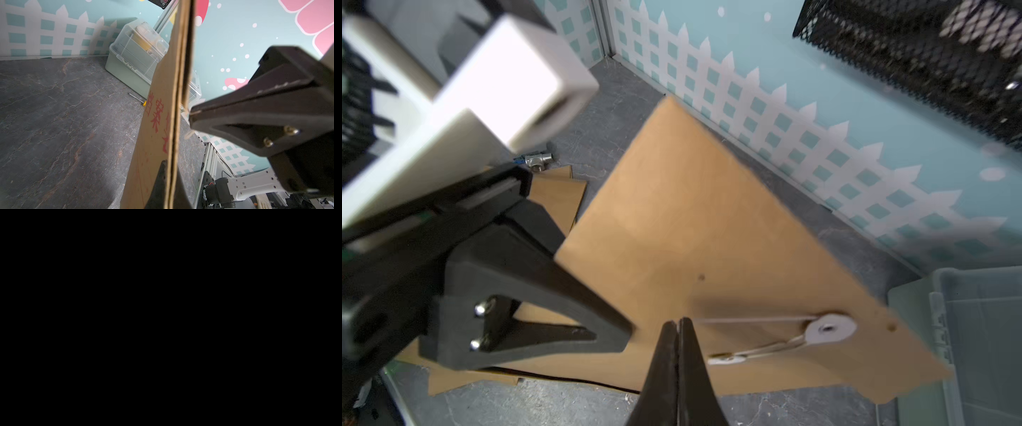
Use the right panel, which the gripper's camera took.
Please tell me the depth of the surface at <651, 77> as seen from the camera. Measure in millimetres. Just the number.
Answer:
674
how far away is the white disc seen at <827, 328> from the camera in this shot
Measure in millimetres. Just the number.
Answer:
116
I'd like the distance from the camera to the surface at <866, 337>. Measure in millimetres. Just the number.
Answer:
120
